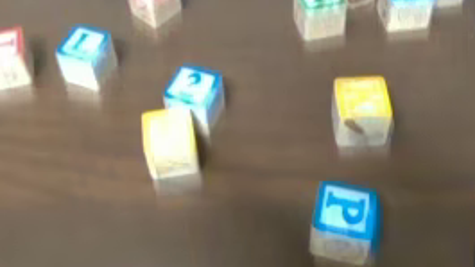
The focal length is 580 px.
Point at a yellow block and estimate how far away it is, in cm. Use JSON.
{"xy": [359, 92], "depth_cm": 35.0}
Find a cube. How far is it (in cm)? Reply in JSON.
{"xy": [348, 206], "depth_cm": 30.2}
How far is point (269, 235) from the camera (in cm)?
33.1
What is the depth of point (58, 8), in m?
0.488
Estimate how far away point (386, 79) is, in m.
0.395
